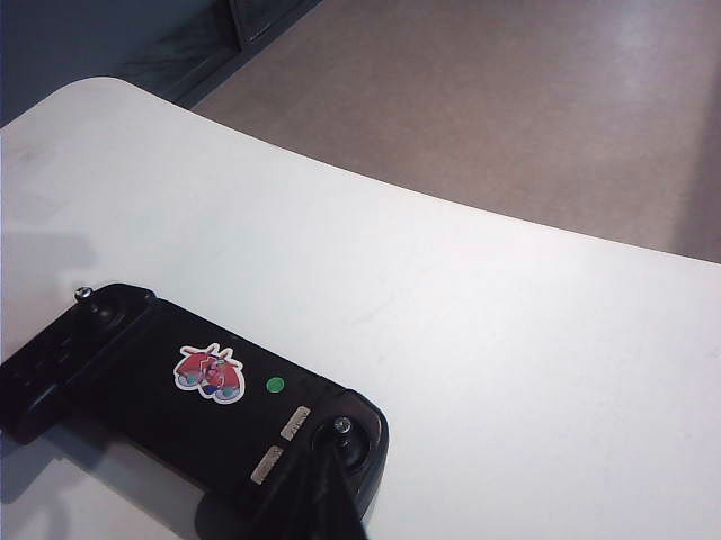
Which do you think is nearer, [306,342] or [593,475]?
[593,475]

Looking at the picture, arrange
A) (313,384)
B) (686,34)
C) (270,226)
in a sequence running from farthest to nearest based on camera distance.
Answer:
(686,34) > (270,226) > (313,384)

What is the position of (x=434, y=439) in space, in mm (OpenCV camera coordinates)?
(39, 98, 294)

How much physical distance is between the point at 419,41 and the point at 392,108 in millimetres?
398

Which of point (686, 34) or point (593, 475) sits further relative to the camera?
point (686, 34)

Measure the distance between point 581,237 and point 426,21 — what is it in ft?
5.871

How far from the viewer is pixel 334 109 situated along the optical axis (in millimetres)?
1630

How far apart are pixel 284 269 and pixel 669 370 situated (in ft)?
0.845

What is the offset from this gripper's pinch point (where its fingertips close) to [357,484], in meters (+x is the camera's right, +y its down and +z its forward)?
(0.005, 0.065, 0.146)

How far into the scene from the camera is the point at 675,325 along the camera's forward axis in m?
0.328

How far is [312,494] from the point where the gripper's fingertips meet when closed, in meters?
0.007

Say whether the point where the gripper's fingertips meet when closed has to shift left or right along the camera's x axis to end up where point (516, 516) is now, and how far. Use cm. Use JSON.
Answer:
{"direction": "right", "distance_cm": 8.6}

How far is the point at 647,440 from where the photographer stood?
28.6 centimetres

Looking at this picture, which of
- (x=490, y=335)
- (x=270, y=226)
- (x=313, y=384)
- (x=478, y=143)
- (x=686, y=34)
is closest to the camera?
(x=313, y=384)

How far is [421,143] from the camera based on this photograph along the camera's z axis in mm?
1514

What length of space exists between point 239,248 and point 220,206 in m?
0.049

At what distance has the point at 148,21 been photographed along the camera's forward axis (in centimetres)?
141.5

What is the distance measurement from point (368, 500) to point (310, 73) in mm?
1699

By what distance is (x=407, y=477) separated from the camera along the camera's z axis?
0.924 feet

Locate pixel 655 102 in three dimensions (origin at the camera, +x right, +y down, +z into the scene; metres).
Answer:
(0.878, -0.505, 1.568)

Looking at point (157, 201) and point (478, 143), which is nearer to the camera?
point (157, 201)

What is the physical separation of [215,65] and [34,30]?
0.601 meters

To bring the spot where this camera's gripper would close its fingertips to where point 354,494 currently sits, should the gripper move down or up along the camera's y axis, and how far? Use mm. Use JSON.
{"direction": "down", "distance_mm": 68}

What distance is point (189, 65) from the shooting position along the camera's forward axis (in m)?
1.600

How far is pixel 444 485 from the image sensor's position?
0.279 meters

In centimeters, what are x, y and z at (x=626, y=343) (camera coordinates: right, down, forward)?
(16.3, 4.7, 32.3)

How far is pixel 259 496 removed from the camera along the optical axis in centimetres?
24.7
